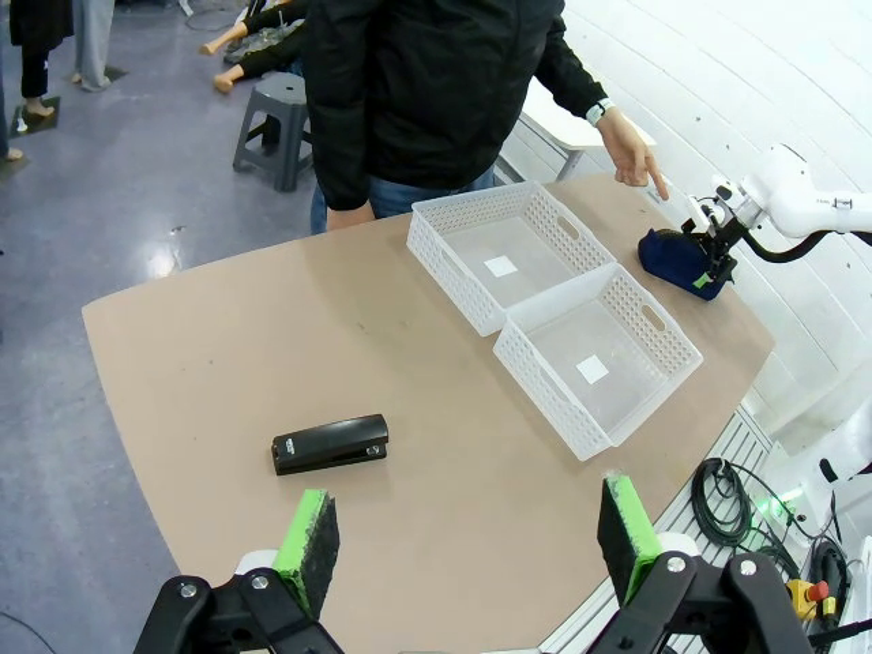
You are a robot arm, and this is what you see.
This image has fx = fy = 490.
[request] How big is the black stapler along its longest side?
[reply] The estimate for the length of the black stapler is 12 cm.
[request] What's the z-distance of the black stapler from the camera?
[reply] Measured from the camera, the black stapler is 47 cm away.
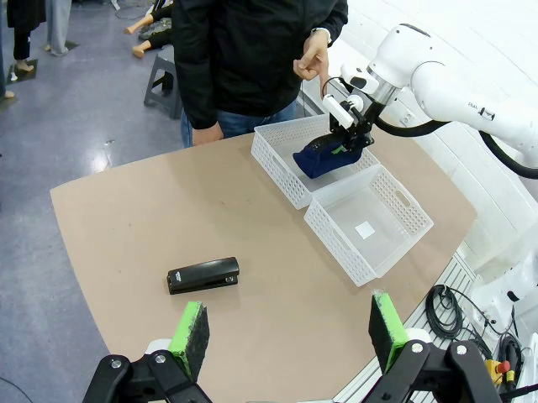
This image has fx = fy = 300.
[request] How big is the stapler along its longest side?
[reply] The estimate for the length of the stapler is 12 cm.
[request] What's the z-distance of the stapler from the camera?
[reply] Measured from the camera, the stapler is 47 cm away.
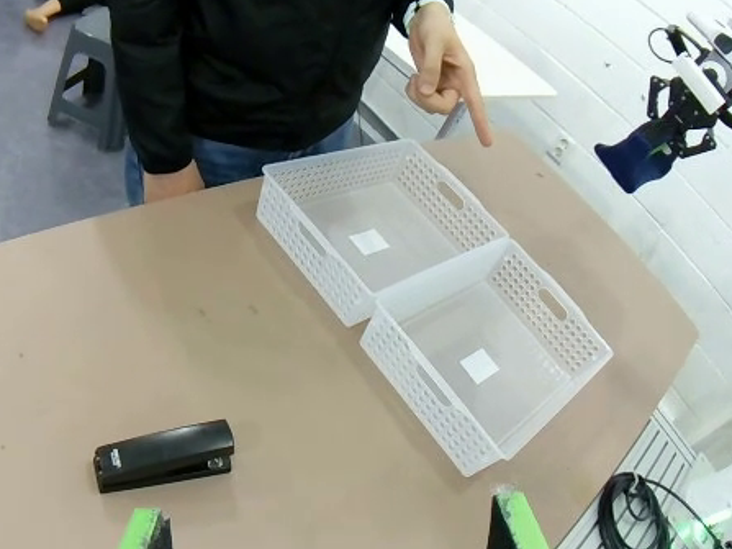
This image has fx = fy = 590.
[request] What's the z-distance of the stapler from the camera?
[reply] Measured from the camera, the stapler is 46 cm away.
